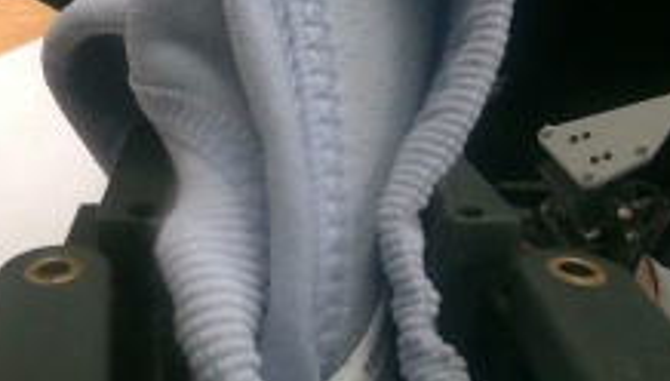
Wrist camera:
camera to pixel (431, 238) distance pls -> The camera is 9.2 cm from pixel (431, 238).
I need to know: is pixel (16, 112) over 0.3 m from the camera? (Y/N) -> Y
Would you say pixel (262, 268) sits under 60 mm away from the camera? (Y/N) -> N
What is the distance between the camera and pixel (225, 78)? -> Depth: 9.2 cm.
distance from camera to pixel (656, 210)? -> About 38.9 cm.
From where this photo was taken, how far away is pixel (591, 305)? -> Its depth is about 7.8 cm.
